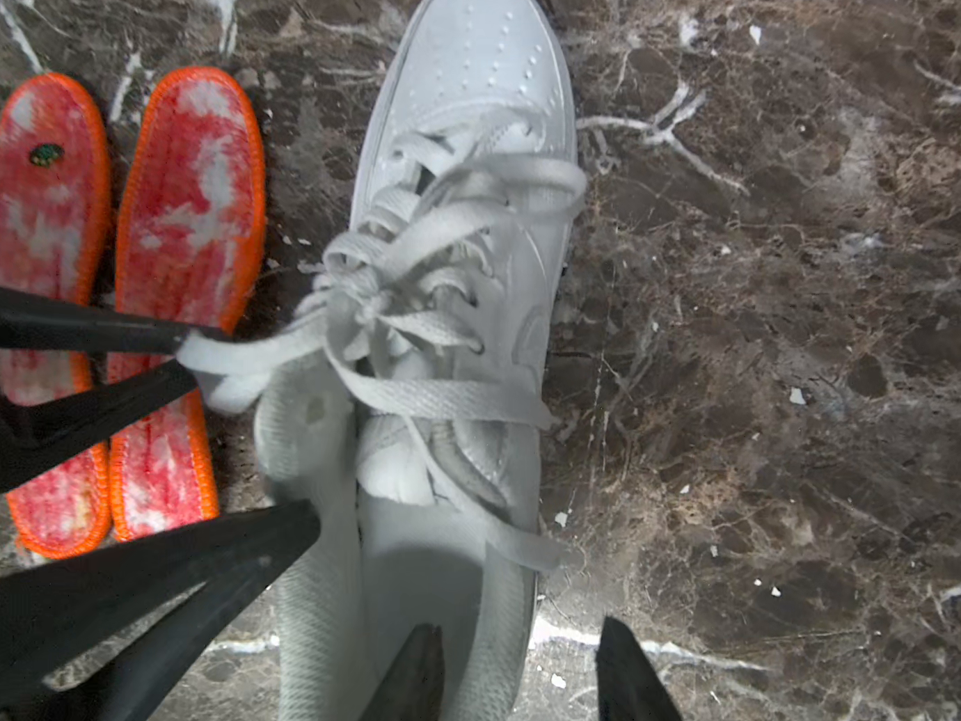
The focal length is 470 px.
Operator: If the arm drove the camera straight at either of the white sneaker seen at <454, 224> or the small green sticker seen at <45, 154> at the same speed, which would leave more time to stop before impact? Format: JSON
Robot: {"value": "the small green sticker"}
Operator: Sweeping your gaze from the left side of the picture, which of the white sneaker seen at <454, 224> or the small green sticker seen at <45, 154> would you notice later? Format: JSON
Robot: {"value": "the white sneaker"}
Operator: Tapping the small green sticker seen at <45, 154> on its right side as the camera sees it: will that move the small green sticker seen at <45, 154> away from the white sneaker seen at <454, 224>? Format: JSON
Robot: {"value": "yes"}
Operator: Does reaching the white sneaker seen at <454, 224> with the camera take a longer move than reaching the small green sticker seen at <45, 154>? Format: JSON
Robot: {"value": "no"}
